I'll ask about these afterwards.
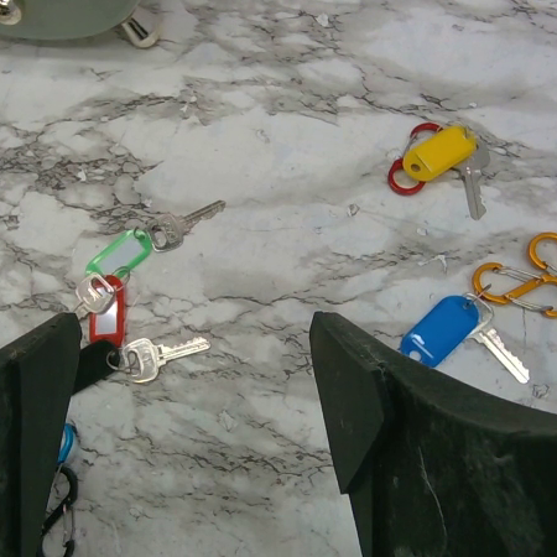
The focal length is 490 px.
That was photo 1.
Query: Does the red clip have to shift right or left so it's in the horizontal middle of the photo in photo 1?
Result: Left.
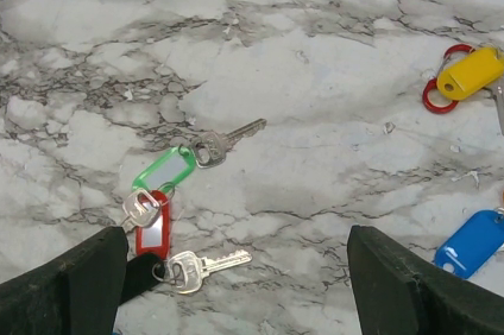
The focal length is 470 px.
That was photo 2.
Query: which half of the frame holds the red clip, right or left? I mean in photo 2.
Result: Right.
